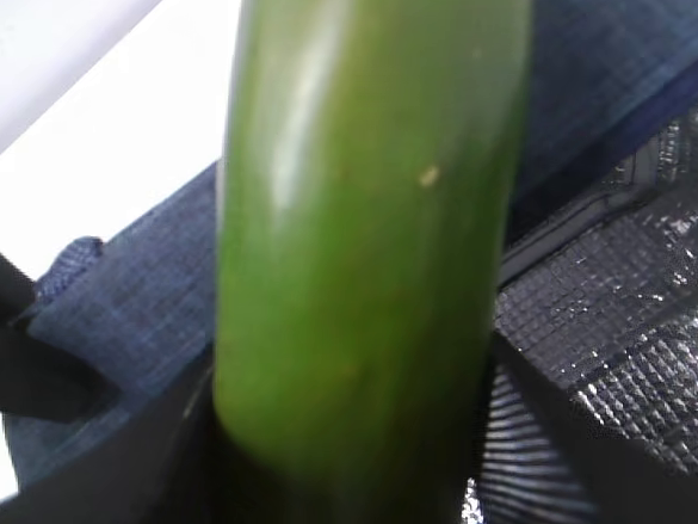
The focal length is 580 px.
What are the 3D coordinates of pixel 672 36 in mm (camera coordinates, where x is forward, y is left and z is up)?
(92, -52, 36)

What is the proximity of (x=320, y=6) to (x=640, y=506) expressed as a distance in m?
0.067

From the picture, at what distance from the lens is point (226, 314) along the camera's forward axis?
8.8 centimetres

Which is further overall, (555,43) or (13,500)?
(555,43)

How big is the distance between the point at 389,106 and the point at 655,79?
0.162 ft

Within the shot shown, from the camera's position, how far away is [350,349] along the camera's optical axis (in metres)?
0.080

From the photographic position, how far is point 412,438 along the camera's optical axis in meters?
0.087

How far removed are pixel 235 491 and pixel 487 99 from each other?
6.9 centimetres

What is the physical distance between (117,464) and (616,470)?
0.199 feet

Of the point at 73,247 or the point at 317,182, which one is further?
the point at 73,247

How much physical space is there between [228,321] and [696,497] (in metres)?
0.063

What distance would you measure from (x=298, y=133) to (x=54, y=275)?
0.082 metres

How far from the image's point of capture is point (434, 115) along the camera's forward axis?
0.241 feet

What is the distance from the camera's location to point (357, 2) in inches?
2.74

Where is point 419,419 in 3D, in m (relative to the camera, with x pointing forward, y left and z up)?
(0.087, -0.010, -0.023)

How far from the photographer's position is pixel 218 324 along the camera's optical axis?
9.1cm

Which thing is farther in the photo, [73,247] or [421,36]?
[73,247]

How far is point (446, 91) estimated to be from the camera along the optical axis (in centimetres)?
7.3

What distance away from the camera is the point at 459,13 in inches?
2.82

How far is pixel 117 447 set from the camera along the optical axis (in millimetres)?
79

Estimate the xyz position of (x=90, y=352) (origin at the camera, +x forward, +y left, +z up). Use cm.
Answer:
(13.8, 6.0, -2.1)
